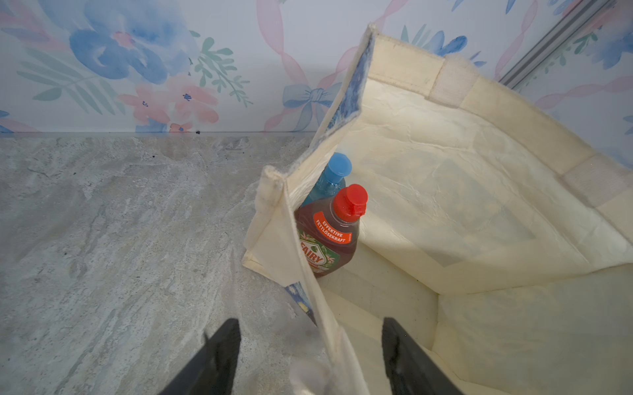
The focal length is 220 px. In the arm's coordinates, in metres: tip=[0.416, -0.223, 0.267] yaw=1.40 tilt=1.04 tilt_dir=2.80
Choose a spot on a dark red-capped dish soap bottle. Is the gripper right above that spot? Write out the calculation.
Dark red-capped dish soap bottle: at (328, 220)
Where the gripper would land: (312, 326)
Offset right in the image ≈ 0.043 m
Offset up in the image ≈ 0.094 m
Image right, in the arm's axes = (cos(yaw), sin(yaw)) = (cos(1.40), sin(1.40)) = (0.170, 0.985)
Image up, in the arm's axes = (-sin(yaw), cos(yaw)) = (-0.985, 0.170)
Move = offset right × image right + offset up × image up = 0.043 × (0.170, 0.985) + 0.094 × (-0.985, 0.170) = (-0.085, 0.058) m
New position = tip + move = (0.416, -0.223) + (-0.085, 0.058) = (0.331, -0.165) m
Length of the move = √((-0.085)² + 0.058²) = 0.103 m
Lined up (within 0.02 m)? 0.103 ≥ 0.02, so no
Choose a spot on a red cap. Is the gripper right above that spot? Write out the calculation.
Red cap: at (350, 199)
Where the gripper would land: (312, 326)
Offset right in the image ≈ 0.051 m
Offset up in the image ≈ 0.097 m
Image right, in the arm's axes = (cos(yaw), sin(yaw)) = (cos(1.40), sin(1.40)) = (0.170, 0.985)
Image up, in the arm's axes = (-sin(yaw), cos(yaw)) = (-0.985, 0.170)
Move = offset right × image right + offset up × image up = 0.051 × (0.170, 0.985) + 0.097 × (-0.985, 0.170) = (-0.087, 0.067) m
New position = tip + move = (0.416, -0.223) + (-0.087, 0.067) = (0.329, -0.156) m
Length of the move = √((-0.087)² + 0.067²) = 0.110 m
Lined up (within 0.02 m)? 0.110 ≥ 0.02, so no
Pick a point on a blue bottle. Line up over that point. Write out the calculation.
Blue bottle: at (330, 183)
Where the gripper would land: (312, 326)
Offset right in the image ≈ 0.055 m
Offset up in the image ≈ 0.153 m
Image right, in the arm's axes = (cos(yaw), sin(yaw)) = (cos(1.40), sin(1.40)) = (0.170, 0.985)
Image up, in the arm's axes = (-sin(yaw), cos(yaw)) = (-0.985, 0.170)
Move = offset right × image right + offset up × image up = 0.055 × (0.170, 0.985) + 0.153 × (-0.985, 0.170) = (-0.141, 0.080) m
New position = tip + move = (0.416, -0.223) + (-0.141, 0.080) = (0.275, -0.143) m
Length of the move = √((-0.141)² + 0.080²) = 0.162 m
Lined up to begin with (within 0.02 m)? 0.162 ≥ 0.02, so no
